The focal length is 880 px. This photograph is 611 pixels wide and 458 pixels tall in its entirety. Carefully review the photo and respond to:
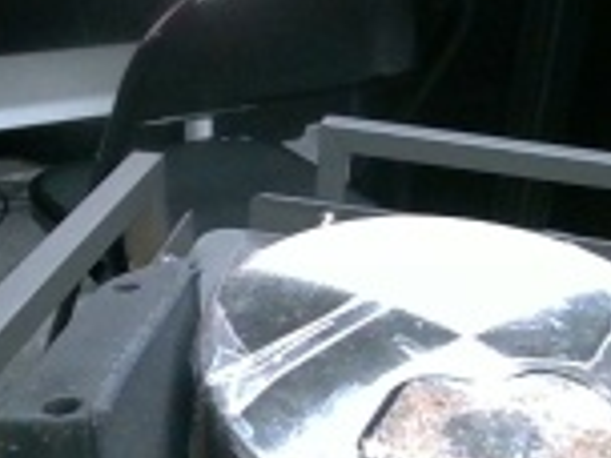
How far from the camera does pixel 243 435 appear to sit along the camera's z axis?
7.6 cm

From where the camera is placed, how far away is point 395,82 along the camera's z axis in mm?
1133

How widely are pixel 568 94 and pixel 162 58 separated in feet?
2.48

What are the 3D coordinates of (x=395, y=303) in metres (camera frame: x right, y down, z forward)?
(0.010, 0.008, 0.093)

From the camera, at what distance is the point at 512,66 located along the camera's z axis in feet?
4.64

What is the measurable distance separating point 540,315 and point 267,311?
29 mm

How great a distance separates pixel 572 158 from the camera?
0.38 meters

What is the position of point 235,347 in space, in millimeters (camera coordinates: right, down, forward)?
(-7, 12, 88)

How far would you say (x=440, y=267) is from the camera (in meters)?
0.10

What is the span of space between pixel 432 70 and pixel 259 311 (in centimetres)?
104.1

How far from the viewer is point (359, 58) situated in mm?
1061

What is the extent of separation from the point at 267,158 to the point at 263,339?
1375 millimetres

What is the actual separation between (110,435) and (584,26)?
1367 millimetres

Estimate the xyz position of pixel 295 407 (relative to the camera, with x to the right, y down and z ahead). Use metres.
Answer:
(-0.001, 0.016, 0.079)

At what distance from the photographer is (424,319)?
9.0 centimetres

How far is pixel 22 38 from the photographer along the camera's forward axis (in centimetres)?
217.5

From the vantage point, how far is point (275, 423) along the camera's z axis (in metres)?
0.08
